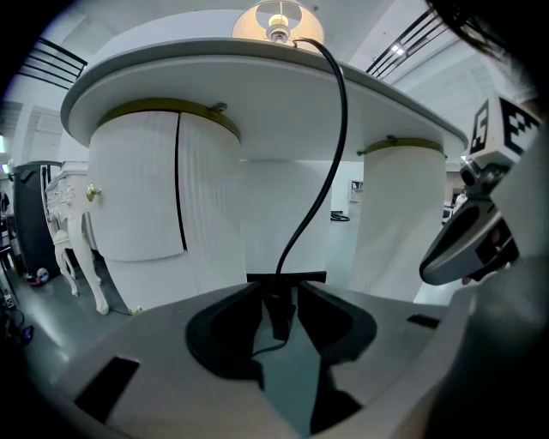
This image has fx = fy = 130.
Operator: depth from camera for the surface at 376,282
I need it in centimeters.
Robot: Approximately 31.9 cm
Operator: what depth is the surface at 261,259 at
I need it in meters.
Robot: Approximately 0.713 m
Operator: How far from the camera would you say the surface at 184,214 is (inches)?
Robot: Approximately 7.0 in
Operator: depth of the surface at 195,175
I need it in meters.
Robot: Approximately 0.183 m
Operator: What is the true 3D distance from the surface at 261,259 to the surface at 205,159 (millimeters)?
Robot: Approximately 615 mm
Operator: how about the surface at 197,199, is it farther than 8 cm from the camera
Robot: Yes
